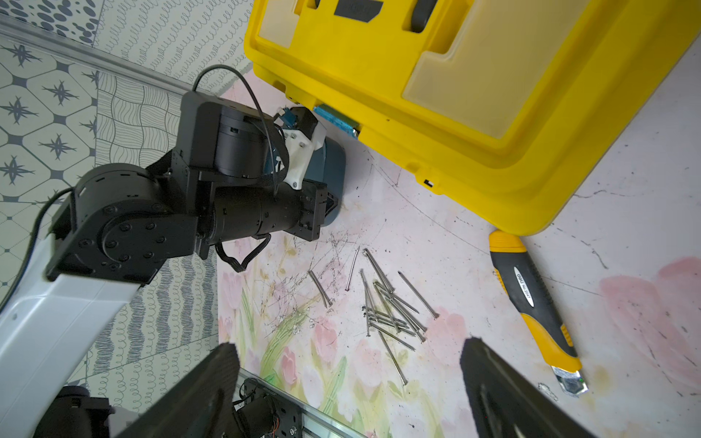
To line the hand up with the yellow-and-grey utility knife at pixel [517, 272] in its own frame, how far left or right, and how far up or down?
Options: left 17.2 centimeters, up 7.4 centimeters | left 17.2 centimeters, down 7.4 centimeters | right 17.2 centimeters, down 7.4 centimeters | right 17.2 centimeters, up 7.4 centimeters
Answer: right 17.2 centimeters, down 7.4 centimeters
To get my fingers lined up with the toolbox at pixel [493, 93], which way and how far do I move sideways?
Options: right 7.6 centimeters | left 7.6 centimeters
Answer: right 7.6 centimeters
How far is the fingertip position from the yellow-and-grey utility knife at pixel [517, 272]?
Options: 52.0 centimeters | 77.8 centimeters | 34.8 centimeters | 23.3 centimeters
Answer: 23.3 centimeters
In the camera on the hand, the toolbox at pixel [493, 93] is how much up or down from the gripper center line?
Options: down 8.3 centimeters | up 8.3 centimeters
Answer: up 8.3 centimeters
